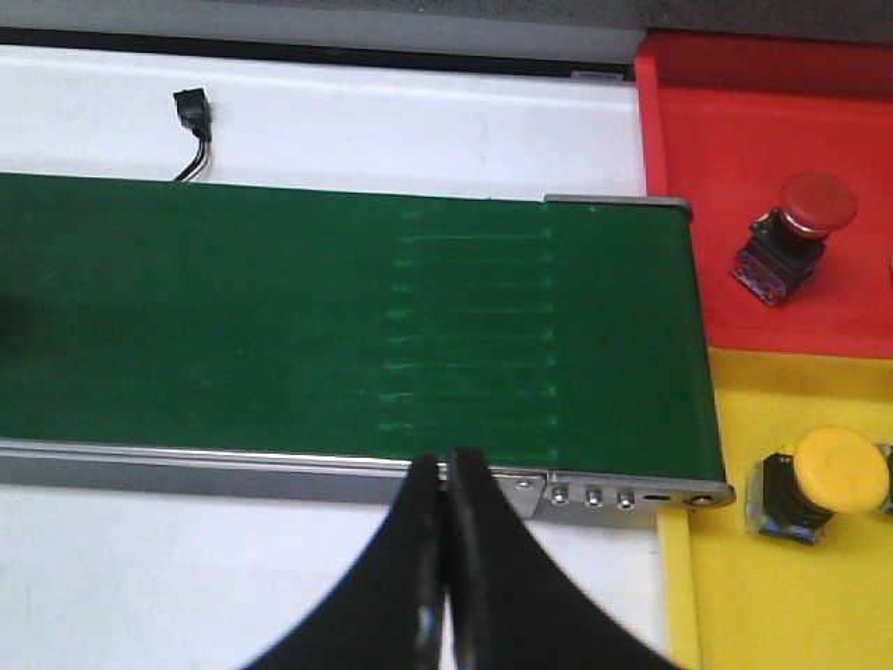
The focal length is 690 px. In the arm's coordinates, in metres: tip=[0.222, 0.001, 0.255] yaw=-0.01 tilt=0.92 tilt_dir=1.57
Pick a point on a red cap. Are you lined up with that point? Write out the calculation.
Red cap: at (819, 205)
Spot straight below the gripper: (467, 667)
Error right in the picture ~ 0.186 m
Error up in the picture ~ 0.200 m
Picture right, in the arm's axes = (cos(yaw), sin(yaw)) = (cos(-0.01), sin(-0.01)) = (1.000, -0.010)
Picture up, in the arm's axes = (-sin(yaw), cos(yaw)) = (0.010, 1.000)
Move = error right * picture right + error up * picture up = 0.186 * (1.000, -0.010) + 0.200 * (0.010, 1.000) = (0.188, 0.198) m
Goal = tip + move = (0.222, 0.001) + (0.188, 0.198) = (0.410, 0.199) m
Length of the move = sqrt(0.188**2 + 0.198**2) = 0.273 m
Lined up (within 0.02 m)? 0.273 >= 0.02, so no
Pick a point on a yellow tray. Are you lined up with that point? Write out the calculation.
Yellow tray: at (755, 600)
Spot straight below the gripper: (467, 667)
Error right in the picture ~ 0.139 m
Error up in the picture ~ 0.026 m
Picture right, in the arm's axes = (cos(yaw), sin(yaw)) = (cos(-0.01), sin(-0.01)) = (1.000, -0.010)
Picture up, in the arm's axes = (-sin(yaw), cos(yaw)) = (0.010, 1.000)
Move = error right * picture right + error up * picture up = 0.139 * (1.000, -0.010) + 0.026 * (0.010, 1.000) = (0.139, 0.025) m
Goal = tip + move = (0.222, 0.001) + (0.139, 0.025) = (0.361, 0.026) m
Length of the move = sqrt(0.139**2 + 0.025**2) = 0.141 m
Lined up (within 0.02 m)? 0.141 >= 0.02, so no
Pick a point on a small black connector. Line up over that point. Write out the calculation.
Small black connector: at (193, 110)
Spot straight below the gripper: (467, 667)
Error right in the picture ~ -0.178 m
Error up in the picture ~ 0.342 m
Picture right, in the arm's axes = (cos(yaw), sin(yaw)) = (cos(-0.01), sin(-0.01)) = (1.000, -0.010)
Picture up, in the arm's axes = (-sin(yaw), cos(yaw)) = (0.010, 1.000)
Move = error right * picture right + error up * picture up = -0.178 * (1.000, -0.010) + 0.342 * (0.010, 1.000) = (-0.175, 0.344) m
Goal = tip + move = (0.222, 0.001) + (-0.175, 0.344) = (0.047, 0.345) m
Length of the move = sqrt((-0.175)**2 + 0.344**2) = 0.386 m
Lined up before the move (within 0.02 m)? 0.386 >= 0.02, so no
